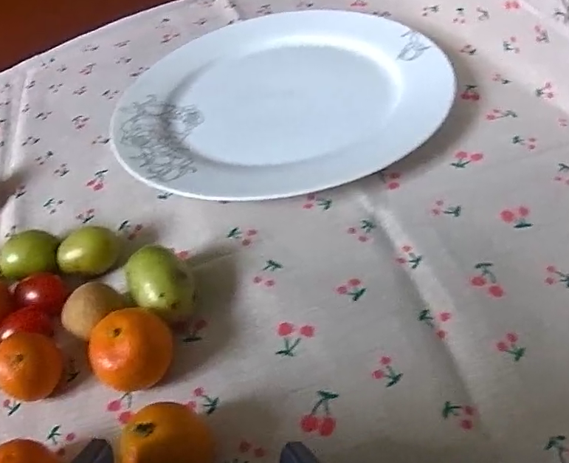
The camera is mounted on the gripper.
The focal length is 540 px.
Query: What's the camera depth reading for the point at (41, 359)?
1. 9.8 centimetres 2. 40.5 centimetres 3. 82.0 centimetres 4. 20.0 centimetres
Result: 4
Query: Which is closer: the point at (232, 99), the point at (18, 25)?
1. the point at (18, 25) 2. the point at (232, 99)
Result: 2
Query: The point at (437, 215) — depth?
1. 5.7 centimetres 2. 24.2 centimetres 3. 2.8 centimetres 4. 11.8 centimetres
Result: 2
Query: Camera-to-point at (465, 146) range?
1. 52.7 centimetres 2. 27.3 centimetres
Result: 2
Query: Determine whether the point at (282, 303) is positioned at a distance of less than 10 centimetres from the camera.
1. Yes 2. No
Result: 2
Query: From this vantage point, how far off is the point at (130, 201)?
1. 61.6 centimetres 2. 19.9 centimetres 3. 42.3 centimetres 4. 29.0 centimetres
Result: 4
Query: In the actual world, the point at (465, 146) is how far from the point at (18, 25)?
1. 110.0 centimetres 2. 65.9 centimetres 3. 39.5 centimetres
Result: 3
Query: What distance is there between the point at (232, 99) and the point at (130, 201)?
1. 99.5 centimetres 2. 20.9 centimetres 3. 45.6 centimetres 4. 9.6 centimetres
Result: 4
